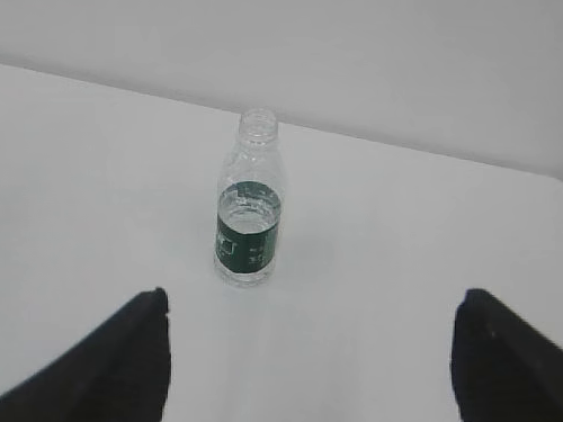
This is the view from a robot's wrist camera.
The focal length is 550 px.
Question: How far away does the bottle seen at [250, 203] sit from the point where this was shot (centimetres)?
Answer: The bottle seen at [250, 203] has a depth from the camera of 45.0 centimetres.

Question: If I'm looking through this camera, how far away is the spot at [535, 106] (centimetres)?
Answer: The spot at [535, 106] appears at a camera distance of 64.1 centimetres.

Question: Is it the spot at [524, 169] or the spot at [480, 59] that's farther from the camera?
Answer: Depth comparison of the spot at [524, 169] and the spot at [480, 59]: the farther is the spot at [524, 169].

